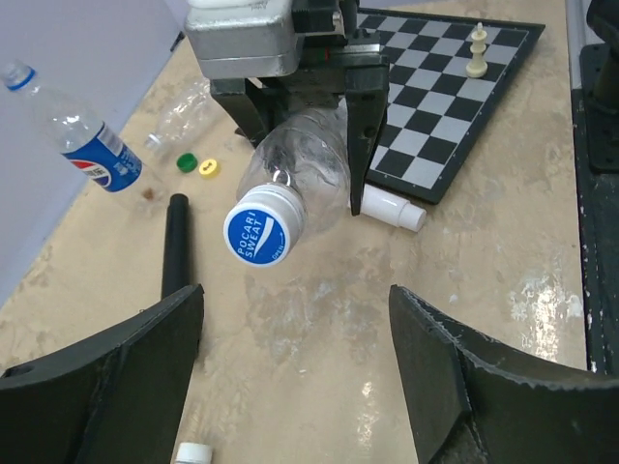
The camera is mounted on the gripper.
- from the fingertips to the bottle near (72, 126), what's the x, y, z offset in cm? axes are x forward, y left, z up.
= (26.2, 26.0, 14.4)
